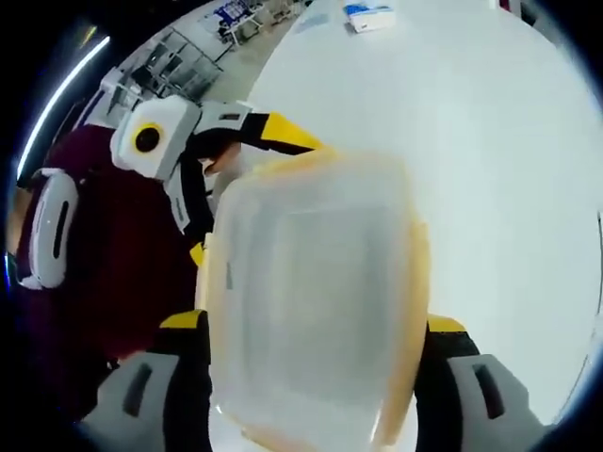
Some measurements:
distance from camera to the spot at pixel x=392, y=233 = 16 centimeters
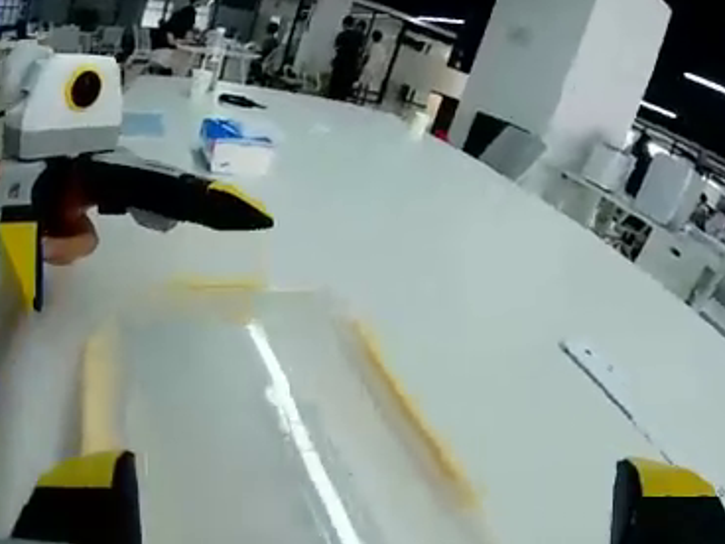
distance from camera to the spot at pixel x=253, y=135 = 64 centimeters
